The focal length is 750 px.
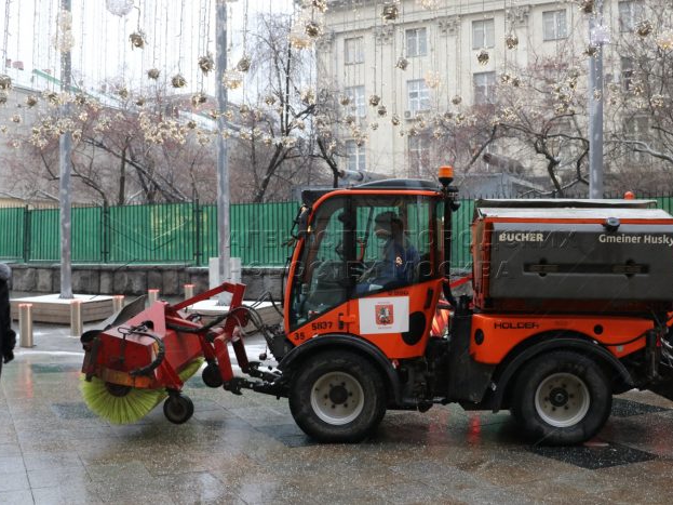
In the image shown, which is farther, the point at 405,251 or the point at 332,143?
the point at 332,143

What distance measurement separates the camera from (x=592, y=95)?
37.8 ft

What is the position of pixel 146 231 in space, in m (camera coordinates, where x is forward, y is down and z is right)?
(19.19, -0.53, -4.89)

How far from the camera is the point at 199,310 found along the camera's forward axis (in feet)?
46.5

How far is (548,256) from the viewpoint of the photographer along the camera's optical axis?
256 inches

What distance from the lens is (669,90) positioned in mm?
18702

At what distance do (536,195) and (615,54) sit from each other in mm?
6071

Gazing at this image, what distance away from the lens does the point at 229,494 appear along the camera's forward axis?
5.44 meters

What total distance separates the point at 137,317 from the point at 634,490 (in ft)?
15.5

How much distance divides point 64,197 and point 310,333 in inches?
418

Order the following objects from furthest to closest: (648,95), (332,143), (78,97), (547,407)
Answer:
(332,143)
(648,95)
(78,97)
(547,407)

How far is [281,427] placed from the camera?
750 cm

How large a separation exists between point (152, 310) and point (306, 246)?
1699 mm

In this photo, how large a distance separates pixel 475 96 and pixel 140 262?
12605 mm

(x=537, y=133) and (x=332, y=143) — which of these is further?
(x=332, y=143)

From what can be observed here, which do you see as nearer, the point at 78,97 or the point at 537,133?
the point at 78,97

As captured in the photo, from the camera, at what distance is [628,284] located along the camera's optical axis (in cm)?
650

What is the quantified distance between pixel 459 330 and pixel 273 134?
14855 mm

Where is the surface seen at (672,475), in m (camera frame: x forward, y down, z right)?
(5.95, 1.77, 2.67)

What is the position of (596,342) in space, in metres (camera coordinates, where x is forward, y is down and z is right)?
(6.74, 0.81, 2.35)

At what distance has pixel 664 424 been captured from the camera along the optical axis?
302 inches

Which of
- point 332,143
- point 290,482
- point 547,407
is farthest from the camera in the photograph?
point 332,143

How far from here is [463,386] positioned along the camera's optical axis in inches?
271
